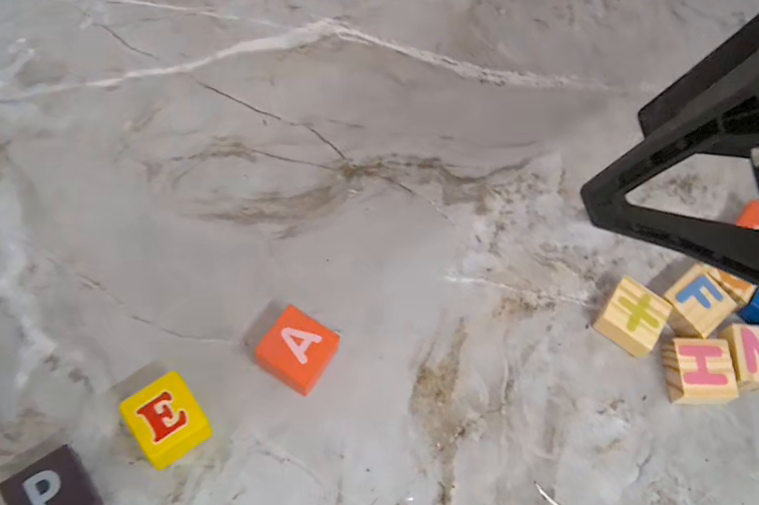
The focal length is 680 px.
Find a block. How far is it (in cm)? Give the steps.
Location: (164, 416)
Endpoints: (145, 388), (187, 452)
Span in the image = √((187 − 145)² + (452 − 388)²) = 77 px
Actual span ≈ 3.3 cm
Distance = focal length × actual span / span in the image = 680 × 3.3 / 77 = 29.1 cm
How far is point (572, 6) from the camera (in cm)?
45.0
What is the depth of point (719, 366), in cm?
34.6
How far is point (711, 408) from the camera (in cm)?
35.3
